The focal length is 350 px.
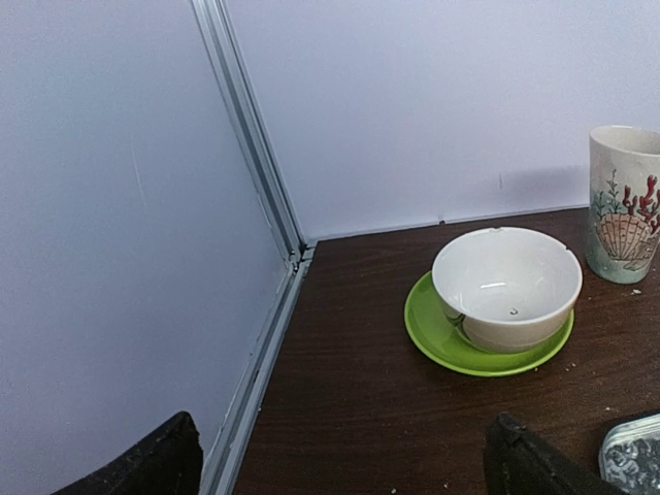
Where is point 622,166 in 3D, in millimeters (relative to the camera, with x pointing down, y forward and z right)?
(-75, 212, 233)

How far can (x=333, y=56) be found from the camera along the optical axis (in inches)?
15.10

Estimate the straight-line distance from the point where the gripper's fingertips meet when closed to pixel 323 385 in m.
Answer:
0.197

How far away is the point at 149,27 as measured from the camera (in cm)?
25.6

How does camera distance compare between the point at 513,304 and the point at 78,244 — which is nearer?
the point at 78,244

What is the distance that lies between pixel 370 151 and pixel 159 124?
0.883ft

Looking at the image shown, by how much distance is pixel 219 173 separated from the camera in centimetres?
37.4

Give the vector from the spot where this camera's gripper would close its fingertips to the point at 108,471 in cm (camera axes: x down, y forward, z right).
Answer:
(-0.5, -3.8, -5.2)

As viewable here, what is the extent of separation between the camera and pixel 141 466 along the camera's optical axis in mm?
61

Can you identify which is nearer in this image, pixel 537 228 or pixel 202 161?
pixel 202 161

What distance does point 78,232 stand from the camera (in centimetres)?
18.8

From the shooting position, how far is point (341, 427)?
0.241 meters

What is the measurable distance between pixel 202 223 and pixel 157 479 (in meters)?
0.298

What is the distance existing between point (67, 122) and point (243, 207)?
0.842 feet

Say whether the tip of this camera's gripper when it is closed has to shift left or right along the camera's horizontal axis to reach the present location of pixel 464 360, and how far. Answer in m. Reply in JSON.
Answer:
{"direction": "right", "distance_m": 0.096}

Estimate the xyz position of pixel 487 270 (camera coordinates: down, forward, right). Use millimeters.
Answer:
(12, 288, 132)

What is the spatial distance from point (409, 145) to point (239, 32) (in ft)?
0.900

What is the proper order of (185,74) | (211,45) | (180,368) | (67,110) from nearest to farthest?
1. (67,110)
2. (180,368)
3. (185,74)
4. (211,45)

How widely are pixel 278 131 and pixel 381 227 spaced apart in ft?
0.660

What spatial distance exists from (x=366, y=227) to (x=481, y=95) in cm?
24.7

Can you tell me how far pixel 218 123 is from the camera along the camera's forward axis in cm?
37.9

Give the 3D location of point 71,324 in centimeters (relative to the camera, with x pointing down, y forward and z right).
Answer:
(4.2, 17.2, -16.9)

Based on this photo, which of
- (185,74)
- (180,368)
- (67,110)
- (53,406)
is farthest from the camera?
(185,74)

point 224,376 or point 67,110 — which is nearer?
point 67,110

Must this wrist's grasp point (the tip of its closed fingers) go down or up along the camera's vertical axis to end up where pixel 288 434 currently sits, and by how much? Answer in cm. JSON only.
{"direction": "down", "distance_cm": 8.6}

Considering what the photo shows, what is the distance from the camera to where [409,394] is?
0.251 metres

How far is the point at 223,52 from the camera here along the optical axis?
373mm
